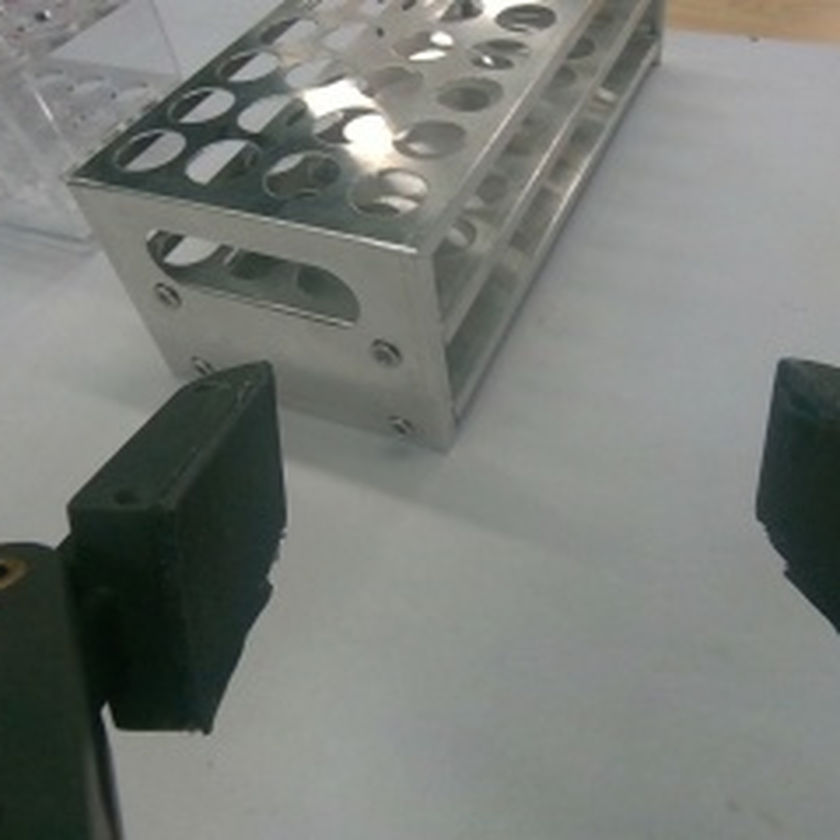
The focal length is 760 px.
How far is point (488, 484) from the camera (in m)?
0.212
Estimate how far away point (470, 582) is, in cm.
19.4
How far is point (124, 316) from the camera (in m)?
0.271
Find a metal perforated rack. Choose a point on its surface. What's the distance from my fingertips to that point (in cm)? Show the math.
Where the fingertips would meet: at (528, 478), depth ≈ 11.2 cm
Metal perforated rack: at (327, 204), depth ≈ 17.7 cm
Forward = object depth - fingertip depth = 17.7 - 11.2 = 6.5 cm
Right of the fingertips ≈ -4.1 cm
Down from the fingertips ≈ -5.9 cm
Straight-line distance = √(forward² + right² + down²) = √(6.5² + (-4.1)² + (-5.9)²) = 9.7 cm
